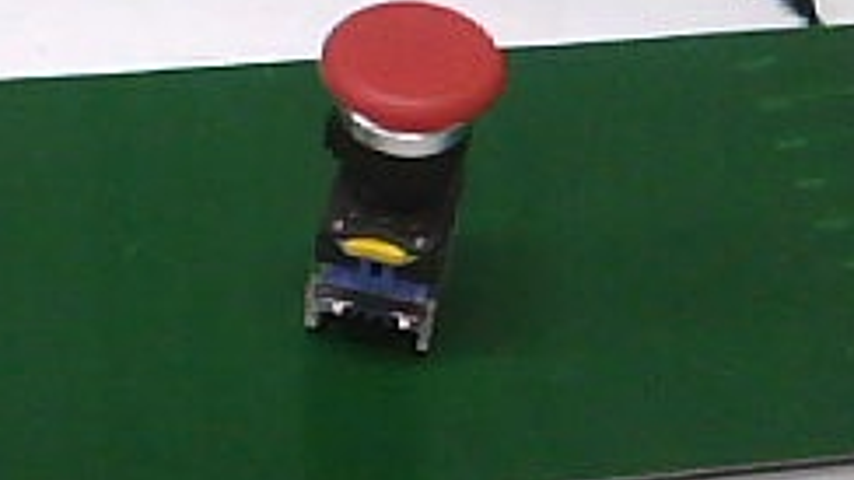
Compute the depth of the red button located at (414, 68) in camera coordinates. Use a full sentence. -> Seen from the camera, the red button located at (414, 68) lies at a depth of 348 millimeters.
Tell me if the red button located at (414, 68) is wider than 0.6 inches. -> yes
